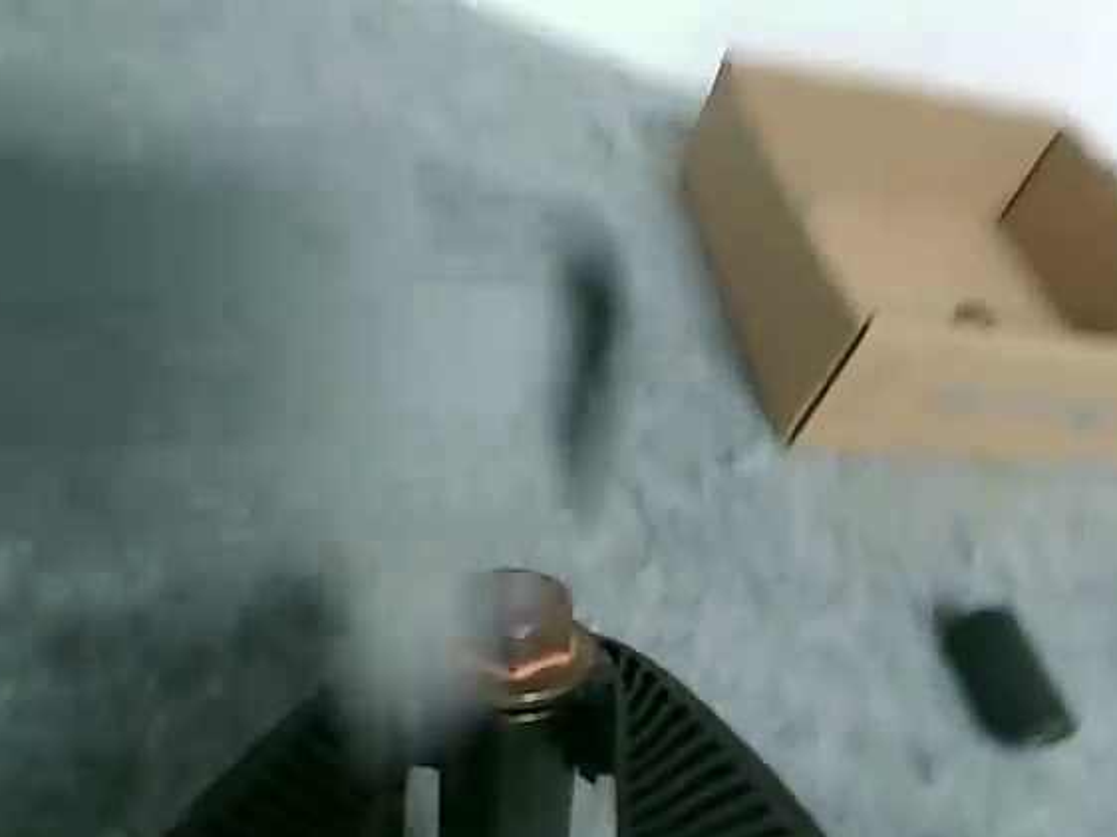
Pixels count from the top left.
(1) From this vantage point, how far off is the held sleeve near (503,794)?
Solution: 111 mm
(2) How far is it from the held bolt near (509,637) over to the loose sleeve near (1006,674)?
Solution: 158 mm
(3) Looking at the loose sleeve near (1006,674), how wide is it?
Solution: 20 mm
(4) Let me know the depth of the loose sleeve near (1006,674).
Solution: 216 mm
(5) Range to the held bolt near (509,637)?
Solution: 109 mm
